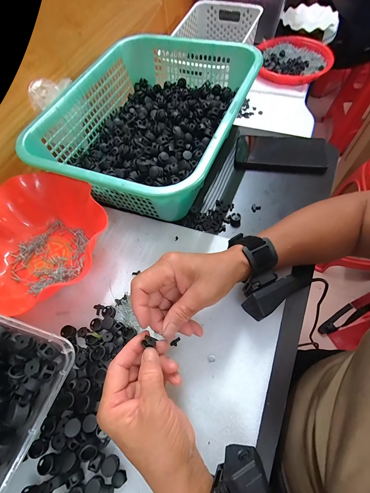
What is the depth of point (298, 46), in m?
0.638
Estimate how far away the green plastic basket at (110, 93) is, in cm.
39.8
